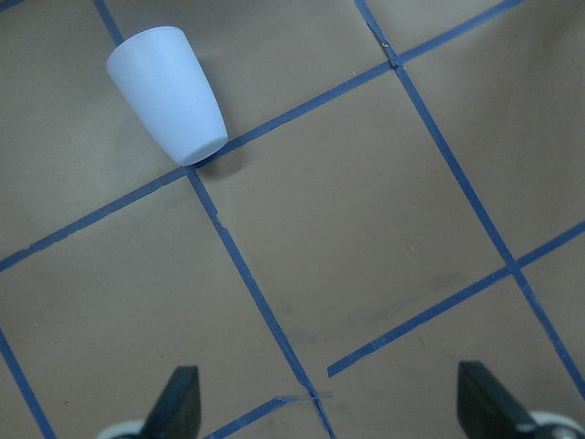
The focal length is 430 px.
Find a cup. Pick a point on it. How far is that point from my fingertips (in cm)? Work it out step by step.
Where the fingertips would meet: at (325, 372), depth ≈ 16.0 cm
Cup: at (155, 69), depth ≈ 36.0 cm
Ahead = object depth - fingertip depth = 36.0 - 16.0 = 20.0 cm
Right of the fingertips ≈ -12.9 cm
Down from the fingertips ≈ -18.5 cm
Straight-line distance = sqrt(ahead^2 + right^2 + down^2) = sqrt(20.0^2 + (-12.9)^2 + (-18.5)^2) = 30.1 cm
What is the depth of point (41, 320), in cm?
41.4
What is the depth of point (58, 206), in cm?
42.4
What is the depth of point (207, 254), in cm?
42.3
